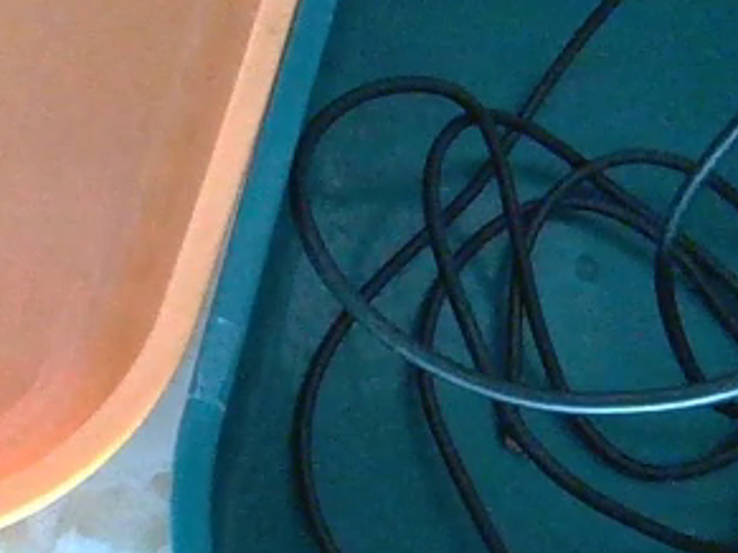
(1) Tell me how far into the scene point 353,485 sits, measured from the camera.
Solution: ~21 cm
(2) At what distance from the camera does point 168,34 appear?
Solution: ~23 cm
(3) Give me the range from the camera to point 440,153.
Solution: ~22 cm
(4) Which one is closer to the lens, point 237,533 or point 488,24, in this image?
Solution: point 237,533
